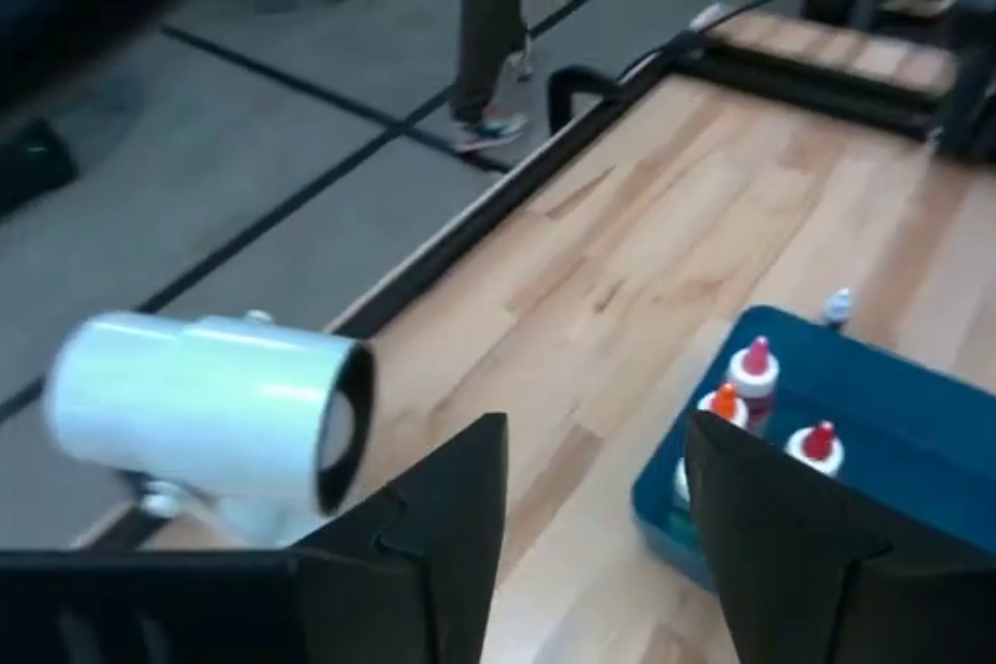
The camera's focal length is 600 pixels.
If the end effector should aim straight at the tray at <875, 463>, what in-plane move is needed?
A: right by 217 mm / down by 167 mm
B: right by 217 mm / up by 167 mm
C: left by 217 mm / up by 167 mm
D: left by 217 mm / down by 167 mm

A

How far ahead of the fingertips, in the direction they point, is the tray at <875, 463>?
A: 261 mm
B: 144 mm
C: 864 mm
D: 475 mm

A

